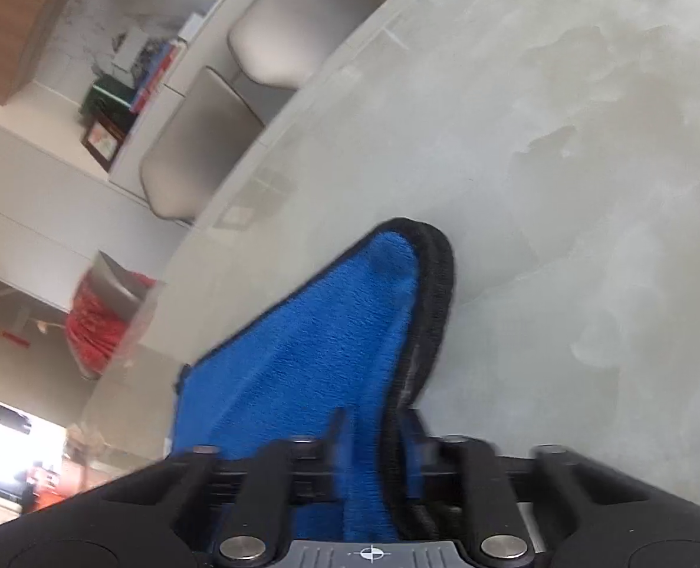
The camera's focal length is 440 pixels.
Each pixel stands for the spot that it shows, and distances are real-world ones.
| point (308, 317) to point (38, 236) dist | 172.7cm. |
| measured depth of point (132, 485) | 7.1cm. |
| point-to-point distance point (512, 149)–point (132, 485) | 16.4cm. |
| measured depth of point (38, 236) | 142.2cm. |
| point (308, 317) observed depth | 21.2cm. |
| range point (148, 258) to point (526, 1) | 162.8cm. |
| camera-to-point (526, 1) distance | 20.0cm. |
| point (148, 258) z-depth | 157.6cm. |
